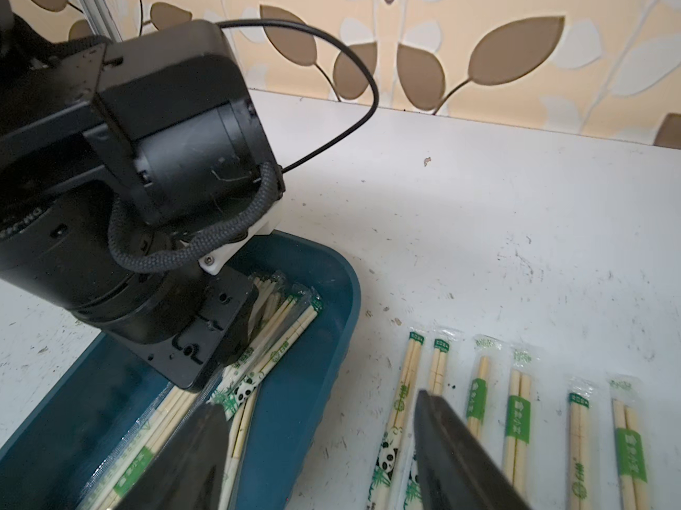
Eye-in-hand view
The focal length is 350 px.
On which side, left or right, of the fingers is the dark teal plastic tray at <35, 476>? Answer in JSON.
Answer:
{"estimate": "left"}
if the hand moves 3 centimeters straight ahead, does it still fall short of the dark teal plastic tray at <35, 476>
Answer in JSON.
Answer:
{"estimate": true}
